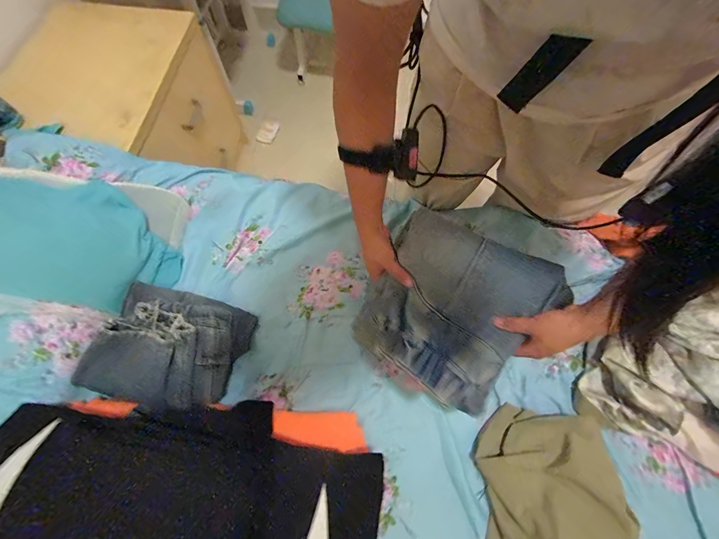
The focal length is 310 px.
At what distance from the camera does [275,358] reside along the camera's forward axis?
54.9 centimetres

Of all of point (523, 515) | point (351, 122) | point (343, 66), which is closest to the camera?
point (343, 66)

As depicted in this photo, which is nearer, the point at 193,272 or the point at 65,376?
the point at 65,376

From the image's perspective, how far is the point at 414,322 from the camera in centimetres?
42.6

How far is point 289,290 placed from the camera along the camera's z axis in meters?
0.59

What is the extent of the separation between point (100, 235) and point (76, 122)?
1.076 feet

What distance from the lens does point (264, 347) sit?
554 mm

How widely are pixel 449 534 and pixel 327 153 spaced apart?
1173mm

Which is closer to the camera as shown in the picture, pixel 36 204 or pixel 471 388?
pixel 471 388

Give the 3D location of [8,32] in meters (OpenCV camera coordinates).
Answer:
(-0.862, -0.583, 0.762)

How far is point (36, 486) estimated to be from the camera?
353 mm

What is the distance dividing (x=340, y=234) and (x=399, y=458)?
408 millimetres

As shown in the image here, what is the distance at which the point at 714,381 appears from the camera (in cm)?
45.1

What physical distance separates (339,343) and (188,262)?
0.33m

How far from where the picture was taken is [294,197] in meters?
0.65

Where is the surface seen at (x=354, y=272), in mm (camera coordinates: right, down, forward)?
(-10, 6, 602)

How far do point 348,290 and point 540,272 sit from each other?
319 millimetres

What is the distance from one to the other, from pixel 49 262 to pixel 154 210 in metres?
0.18

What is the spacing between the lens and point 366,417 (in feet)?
1.71

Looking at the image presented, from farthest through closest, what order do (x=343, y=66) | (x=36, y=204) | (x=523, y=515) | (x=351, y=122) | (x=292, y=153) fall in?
1. (x=292, y=153)
2. (x=36, y=204)
3. (x=523, y=515)
4. (x=351, y=122)
5. (x=343, y=66)

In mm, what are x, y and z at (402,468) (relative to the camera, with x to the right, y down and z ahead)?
(69, 321, 503)

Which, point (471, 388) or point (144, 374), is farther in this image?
point (144, 374)

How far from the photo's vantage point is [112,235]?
55.1 cm
